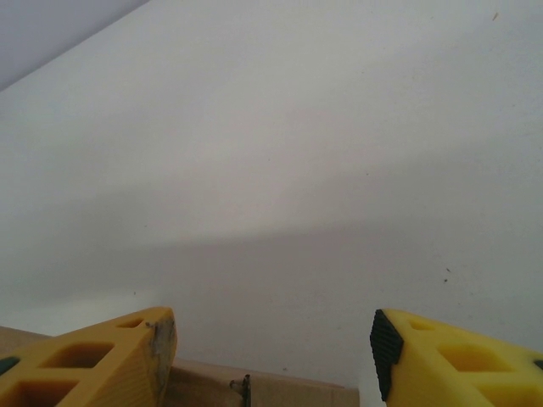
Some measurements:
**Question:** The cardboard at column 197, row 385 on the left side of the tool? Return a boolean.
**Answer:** True

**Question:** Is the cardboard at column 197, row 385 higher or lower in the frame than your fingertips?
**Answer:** Lower

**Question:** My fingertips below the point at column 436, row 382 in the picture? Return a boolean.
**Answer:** False

